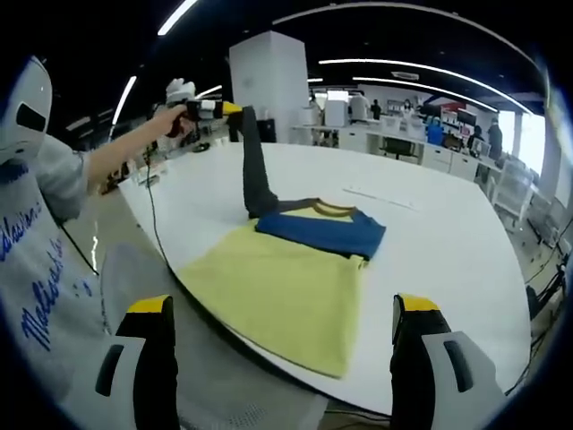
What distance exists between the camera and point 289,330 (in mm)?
256

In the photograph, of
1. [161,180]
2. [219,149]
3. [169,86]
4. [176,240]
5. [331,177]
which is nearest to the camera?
[169,86]

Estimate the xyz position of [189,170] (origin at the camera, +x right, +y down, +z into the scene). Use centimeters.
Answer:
(-59.3, -28.3, 107.9)

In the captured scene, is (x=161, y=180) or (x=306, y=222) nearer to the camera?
(x=306, y=222)

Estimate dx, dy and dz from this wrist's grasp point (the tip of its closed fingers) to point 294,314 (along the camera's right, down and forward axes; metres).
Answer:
(0.007, 0.107, 0.152)

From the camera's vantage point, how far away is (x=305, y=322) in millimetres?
266

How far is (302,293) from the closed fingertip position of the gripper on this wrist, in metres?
0.206

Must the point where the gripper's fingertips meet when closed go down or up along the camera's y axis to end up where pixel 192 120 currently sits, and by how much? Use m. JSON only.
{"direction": "up", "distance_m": 0.283}

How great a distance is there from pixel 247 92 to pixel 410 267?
3503 mm

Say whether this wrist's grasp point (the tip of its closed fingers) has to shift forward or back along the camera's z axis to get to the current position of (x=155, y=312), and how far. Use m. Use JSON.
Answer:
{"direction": "back", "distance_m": 0.052}

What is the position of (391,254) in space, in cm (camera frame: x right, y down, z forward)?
(24.4, 8.9, 36.9)

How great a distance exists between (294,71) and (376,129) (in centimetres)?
180.6

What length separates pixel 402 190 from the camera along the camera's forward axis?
2.082 feet

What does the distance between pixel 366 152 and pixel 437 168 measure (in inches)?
39.57

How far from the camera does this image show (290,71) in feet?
8.547

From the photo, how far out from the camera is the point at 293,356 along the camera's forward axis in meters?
0.216

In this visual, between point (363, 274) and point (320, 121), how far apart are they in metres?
2.774

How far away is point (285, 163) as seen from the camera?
3.201 feet

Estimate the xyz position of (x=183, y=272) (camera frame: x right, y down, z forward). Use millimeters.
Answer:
(-222, 128, 368)

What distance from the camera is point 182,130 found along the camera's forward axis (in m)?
0.374

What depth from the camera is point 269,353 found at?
0.738 ft

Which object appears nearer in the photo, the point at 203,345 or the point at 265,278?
the point at 203,345

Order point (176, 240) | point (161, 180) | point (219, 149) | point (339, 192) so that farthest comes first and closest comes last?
point (219, 149) > point (161, 180) > point (339, 192) > point (176, 240)

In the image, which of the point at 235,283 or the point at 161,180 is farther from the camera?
the point at 161,180

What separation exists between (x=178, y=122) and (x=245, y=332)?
0.453 meters

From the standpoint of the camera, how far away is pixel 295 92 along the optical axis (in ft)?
9.378

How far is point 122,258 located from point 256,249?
1.426 feet
